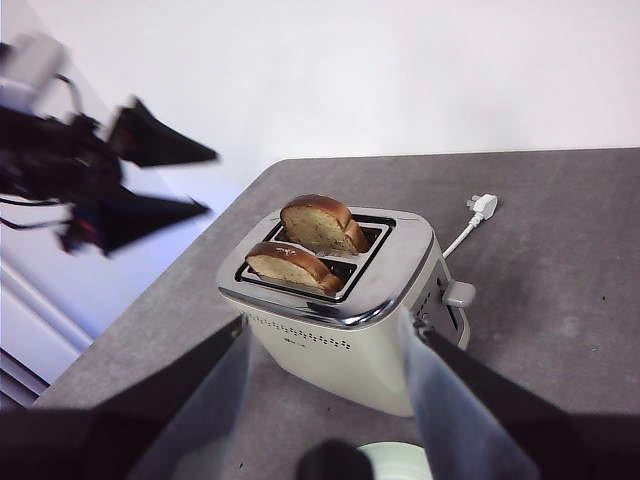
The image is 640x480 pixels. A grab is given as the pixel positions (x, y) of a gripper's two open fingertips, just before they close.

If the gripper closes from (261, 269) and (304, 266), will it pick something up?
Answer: No

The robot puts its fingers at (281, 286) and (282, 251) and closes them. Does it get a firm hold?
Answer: Yes

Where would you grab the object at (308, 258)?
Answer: [[273, 292], [310, 242]]

